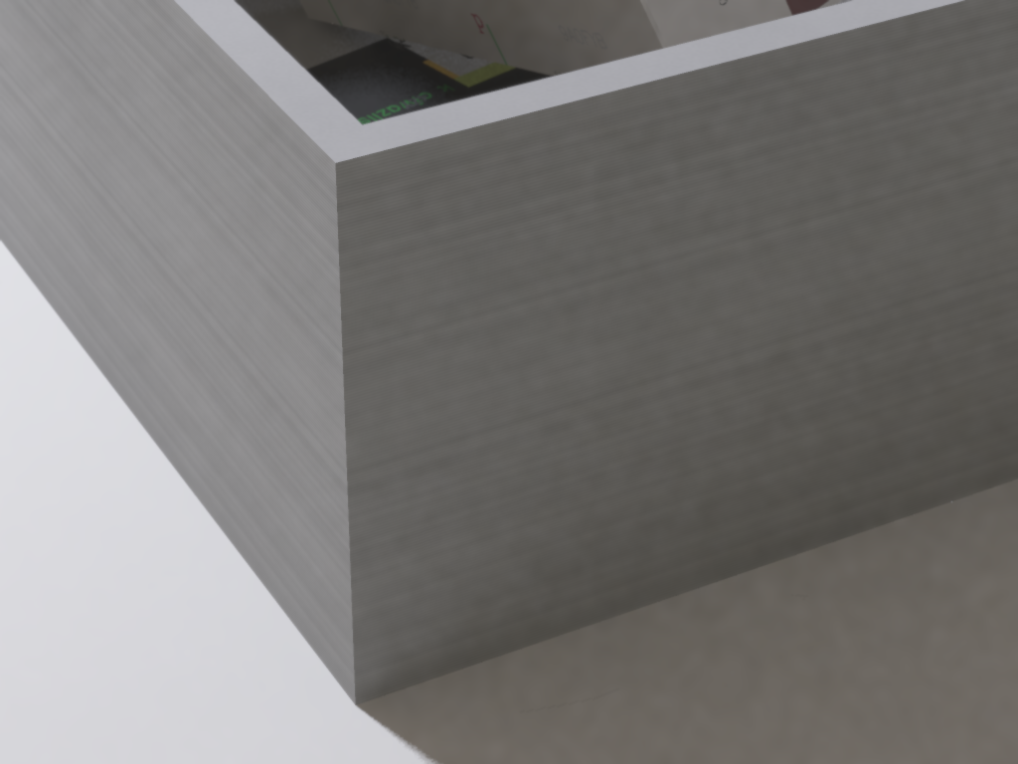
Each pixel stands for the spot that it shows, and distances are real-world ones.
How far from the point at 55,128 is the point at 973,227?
0.203 metres

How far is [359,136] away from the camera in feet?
1.635

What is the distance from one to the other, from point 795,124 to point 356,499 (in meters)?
0.107

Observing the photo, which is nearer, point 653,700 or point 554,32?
point 653,700

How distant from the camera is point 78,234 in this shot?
2.103 ft

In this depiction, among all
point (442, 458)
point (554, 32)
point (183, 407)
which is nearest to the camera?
point (442, 458)

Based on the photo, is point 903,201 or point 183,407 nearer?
point 903,201

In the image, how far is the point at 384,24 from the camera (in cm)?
74.8

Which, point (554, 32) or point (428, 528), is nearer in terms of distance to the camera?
point (428, 528)

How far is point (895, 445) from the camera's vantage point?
1.954 ft

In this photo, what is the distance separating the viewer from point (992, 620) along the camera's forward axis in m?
0.580

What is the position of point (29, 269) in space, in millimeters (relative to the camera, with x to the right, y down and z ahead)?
(-114, -27, 685)

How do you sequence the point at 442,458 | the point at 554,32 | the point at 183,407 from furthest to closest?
the point at 554,32 → the point at 183,407 → the point at 442,458

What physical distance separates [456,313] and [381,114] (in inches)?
8.51

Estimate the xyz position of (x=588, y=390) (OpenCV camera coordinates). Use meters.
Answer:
(0.015, 0.002, 0.546)

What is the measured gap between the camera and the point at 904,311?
0.577 metres

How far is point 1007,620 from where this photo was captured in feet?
1.901

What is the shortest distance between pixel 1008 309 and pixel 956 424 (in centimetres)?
2.7

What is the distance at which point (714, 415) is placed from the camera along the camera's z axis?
56.5cm

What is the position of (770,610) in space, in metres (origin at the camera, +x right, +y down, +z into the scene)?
(0.053, 0.046, 0.582)

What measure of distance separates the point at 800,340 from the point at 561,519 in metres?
0.059

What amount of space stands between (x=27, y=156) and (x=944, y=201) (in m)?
0.218

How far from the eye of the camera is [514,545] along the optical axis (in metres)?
0.557
